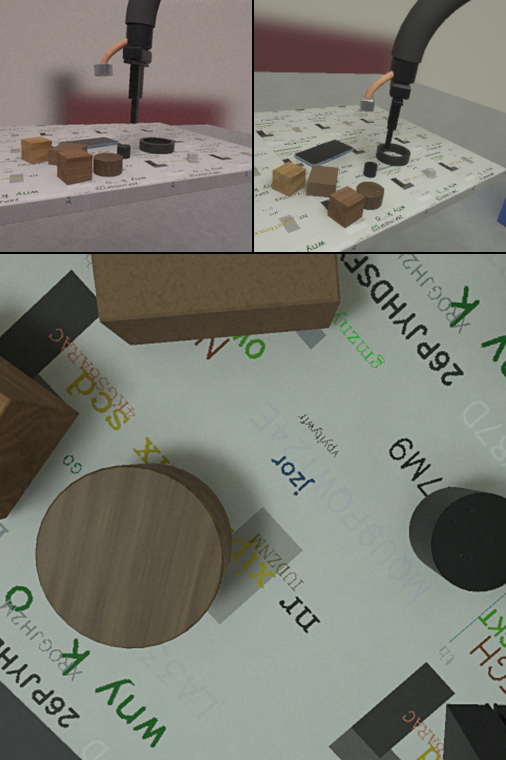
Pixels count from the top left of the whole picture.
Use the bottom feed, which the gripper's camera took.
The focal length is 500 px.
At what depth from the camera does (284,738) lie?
0.189m

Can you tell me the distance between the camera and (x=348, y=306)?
0.171 metres

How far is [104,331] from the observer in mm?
176

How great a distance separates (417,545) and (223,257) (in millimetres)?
109

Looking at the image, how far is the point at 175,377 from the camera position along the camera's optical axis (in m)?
0.176

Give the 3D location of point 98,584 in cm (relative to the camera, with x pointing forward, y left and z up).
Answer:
(15.4, 4.6, -2.3)

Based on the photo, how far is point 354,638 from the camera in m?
0.183

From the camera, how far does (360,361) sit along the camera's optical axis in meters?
0.173

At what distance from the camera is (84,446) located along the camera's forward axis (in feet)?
0.592

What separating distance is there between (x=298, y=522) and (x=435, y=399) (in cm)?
6.6

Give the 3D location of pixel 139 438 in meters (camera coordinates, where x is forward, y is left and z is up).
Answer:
(0.179, 0.039, 0.024)

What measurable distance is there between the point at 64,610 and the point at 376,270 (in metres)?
0.151

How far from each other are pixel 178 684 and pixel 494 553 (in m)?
0.120

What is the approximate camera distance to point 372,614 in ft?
0.598
